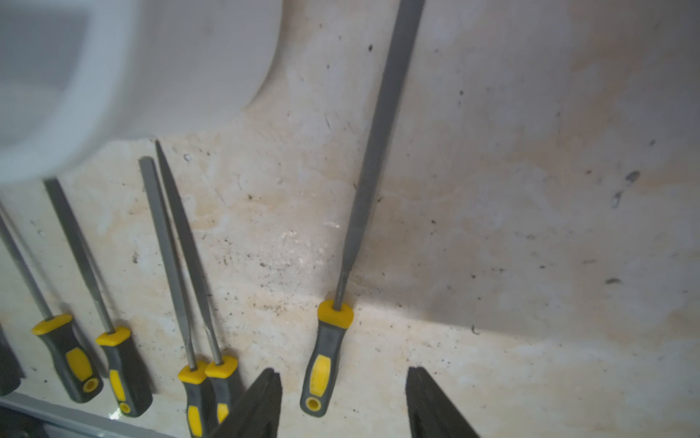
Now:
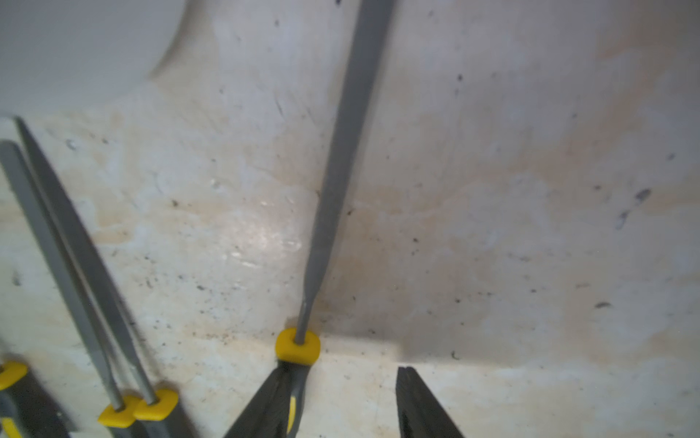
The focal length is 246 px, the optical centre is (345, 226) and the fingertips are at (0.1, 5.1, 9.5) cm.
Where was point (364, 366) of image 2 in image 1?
[392, 339]
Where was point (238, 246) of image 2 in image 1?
[293, 229]
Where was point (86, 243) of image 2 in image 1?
[187, 229]
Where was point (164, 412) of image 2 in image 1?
[227, 371]
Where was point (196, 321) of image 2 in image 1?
[256, 294]
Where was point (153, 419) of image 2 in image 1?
[219, 376]
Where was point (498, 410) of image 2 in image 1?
[521, 390]
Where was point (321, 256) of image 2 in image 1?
[357, 233]
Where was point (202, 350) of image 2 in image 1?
[260, 320]
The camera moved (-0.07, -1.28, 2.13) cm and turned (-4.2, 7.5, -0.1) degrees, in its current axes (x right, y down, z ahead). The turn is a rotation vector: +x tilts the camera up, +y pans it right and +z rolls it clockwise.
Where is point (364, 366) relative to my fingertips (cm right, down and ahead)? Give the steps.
In image 1: (392, 339)
Lens distortion: small
With the camera's turn undone = (392, 339) rotated by (4.2, -7.5, 0.1) degrees = (358, 316)
Disparity in y = 316 - 366 = -50 px
Pixels from centre = 316 - 226 = 90 px
Depth = (focal length * move down - pixels from centre * move ahead) / disparity = (246 * (-1.28) - 90 * 2.13) / (-50) = (-314.88 - 191.7) / (-50) = -506.58 / (-50) = 10.1 cm
Right of the camera ~ 0.8 cm
Down from the camera ~ 5.3 cm
From the fingertips = (right, down, depth) - fingertips = (0.8, 5.3, 10.1) - (0.1, 5.1, 9.5) = (0.7, 0.2, 0.6) cm
Between the fingers? yes
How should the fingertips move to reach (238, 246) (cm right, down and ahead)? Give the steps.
In image 1: (293, 229)
Lens distortion: small
With the camera's turn undone = (293, 229) rotated by (4.2, -7.5, 0.1) degrees = (258, 211)
Disparity in y = 211 - 246 = -35 px
Pixels from centre = 211 - 226 = -15 px
Depth = (focal length * move down - pixels from centre * move ahead) / disparity = (246 * (-1.28) - (-15) * 2.13) / (-35) = (-314.88 - (-31.95)) / (-35) = -282.93 / (-35) = 8.1 cm
Right of the camera = (x - centre x) * depth / focal length = (238 - 345) * 8.1 / 246 = -3.5 cm
Down from the camera = (y - centre y) * depth / focal length = (246 - 226) * 8.1 / 246 = 0.7 cm
From the fingertips = (right, down, depth) - fingertips = (-3.5, 0.7, 8.1) - (0.1, 5.1, 9.5) = (-3.6, -4.4, -1.4) cm
Between the fingers? no
